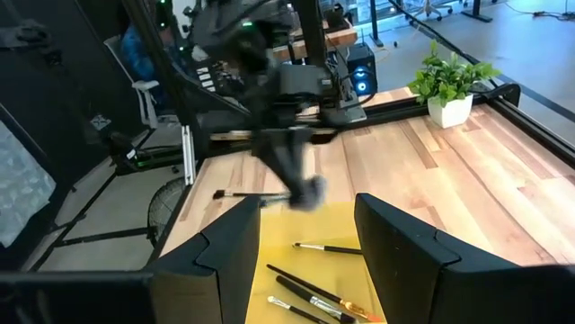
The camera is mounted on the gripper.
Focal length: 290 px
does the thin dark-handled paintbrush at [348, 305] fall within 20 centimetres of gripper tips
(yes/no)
no
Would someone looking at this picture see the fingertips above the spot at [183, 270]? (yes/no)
yes
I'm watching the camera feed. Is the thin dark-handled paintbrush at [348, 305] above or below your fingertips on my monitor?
below
